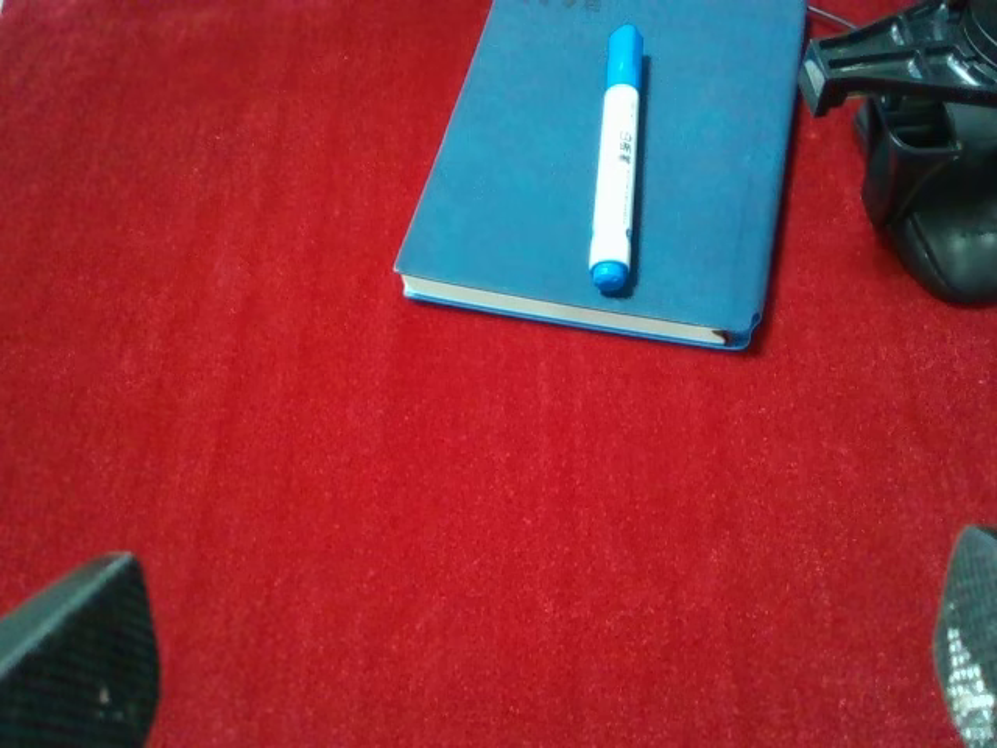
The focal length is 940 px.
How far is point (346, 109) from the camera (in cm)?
48.7
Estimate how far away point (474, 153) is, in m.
0.438
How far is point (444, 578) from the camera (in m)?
0.355
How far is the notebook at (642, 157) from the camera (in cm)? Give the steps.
True size ≈ 15.4 cm
Edges: (446, 129), (782, 177)
Size in the image = √((782 - 446)² + (177 - 129)²) = 339 px
Depth = focal length × true size / size in the image = 940 × 15.4 / 339 = 42.7 cm
